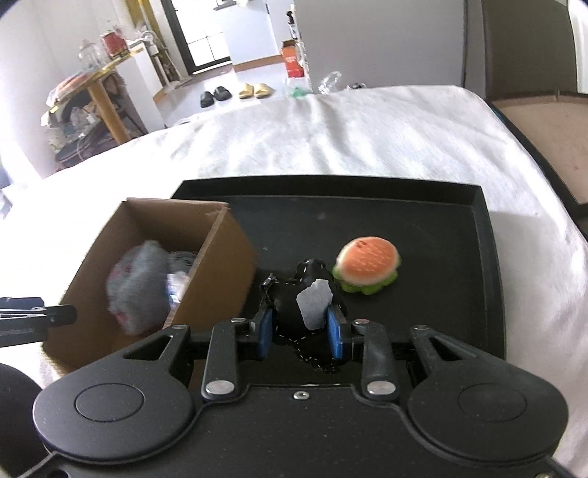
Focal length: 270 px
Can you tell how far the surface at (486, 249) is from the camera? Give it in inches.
8.7 inches.

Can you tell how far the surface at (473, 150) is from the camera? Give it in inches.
13.0 inches.

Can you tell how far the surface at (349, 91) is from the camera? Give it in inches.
20.1 inches.

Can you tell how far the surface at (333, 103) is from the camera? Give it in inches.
19.3 inches.

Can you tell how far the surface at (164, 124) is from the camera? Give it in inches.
64.6 inches.

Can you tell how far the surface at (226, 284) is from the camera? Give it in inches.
8.2 inches.

